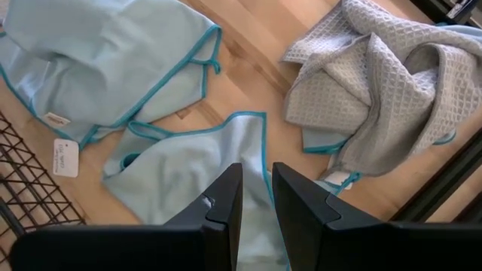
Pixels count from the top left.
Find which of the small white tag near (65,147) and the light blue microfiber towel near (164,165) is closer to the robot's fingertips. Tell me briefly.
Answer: Pretty sure it's the light blue microfiber towel.
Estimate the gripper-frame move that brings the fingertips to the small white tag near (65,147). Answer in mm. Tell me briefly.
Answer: You'd move 246 millimetres left, 75 millimetres down and 203 millimetres forward.
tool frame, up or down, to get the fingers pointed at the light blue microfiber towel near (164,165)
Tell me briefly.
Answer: The gripper should go down.
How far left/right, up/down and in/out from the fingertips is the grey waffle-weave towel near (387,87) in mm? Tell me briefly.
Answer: Should be 141 millimetres right, 12 millimetres up and 158 millimetres forward.
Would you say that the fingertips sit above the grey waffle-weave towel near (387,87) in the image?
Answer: No.
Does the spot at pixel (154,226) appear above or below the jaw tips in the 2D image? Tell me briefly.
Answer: The spot at pixel (154,226) appears below the jaw tips in the 2D image.
